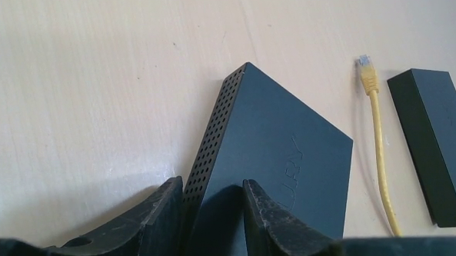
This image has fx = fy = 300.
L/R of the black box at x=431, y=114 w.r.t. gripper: right
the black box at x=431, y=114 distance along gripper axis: 0.133 metres
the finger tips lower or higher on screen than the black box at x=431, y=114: lower
